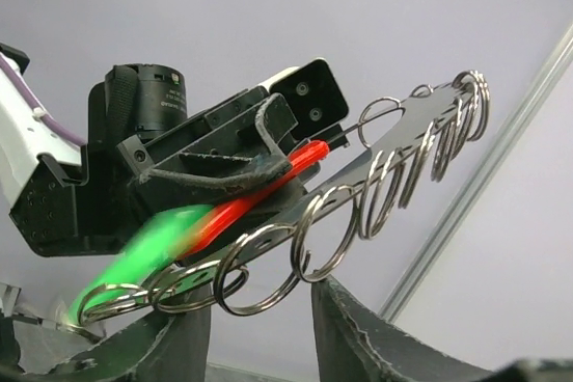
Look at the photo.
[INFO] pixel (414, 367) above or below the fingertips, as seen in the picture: below
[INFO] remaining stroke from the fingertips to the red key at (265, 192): 3 cm
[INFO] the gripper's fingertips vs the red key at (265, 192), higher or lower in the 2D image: lower
